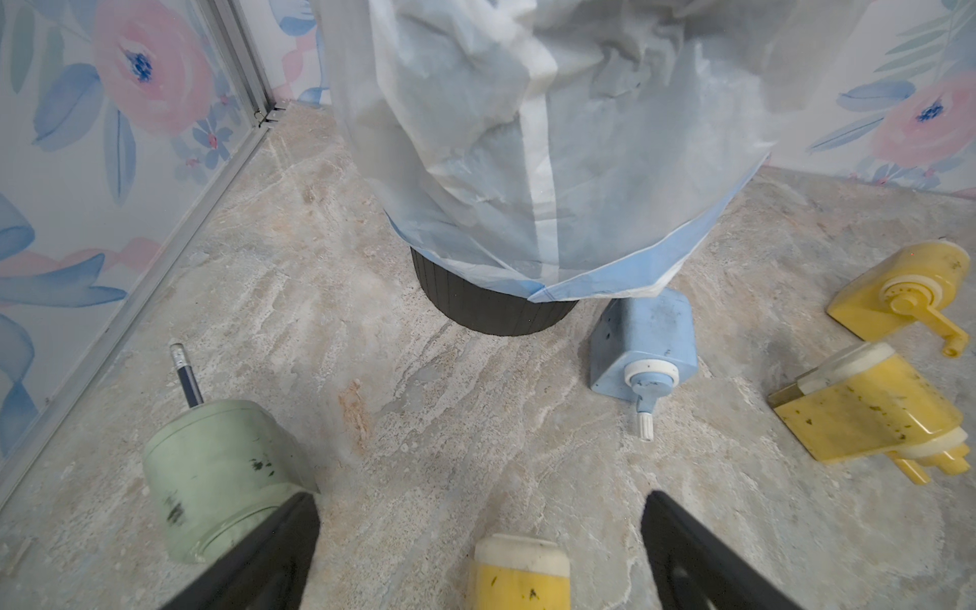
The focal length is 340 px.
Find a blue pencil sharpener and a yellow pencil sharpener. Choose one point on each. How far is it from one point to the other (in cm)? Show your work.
Blue pencil sharpener: pixel (642, 339), depth ≈ 24.0 cm
Yellow pencil sharpener: pixel (882, 297), depth ≈ 31.8 cm
Gap in the image plane ≈ 26.3 cm
Depth gap = 31.8 − 24.0 = 7.8 cm
Total distance = √(gap in the image plane² + depth gap²) = √(26.3² + 7.8²) = 27.4 cm
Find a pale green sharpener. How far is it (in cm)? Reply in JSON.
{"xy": [225, 464], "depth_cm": 16.9}
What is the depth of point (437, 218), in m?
0.20
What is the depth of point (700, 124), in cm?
13.2
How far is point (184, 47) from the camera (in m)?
0.40
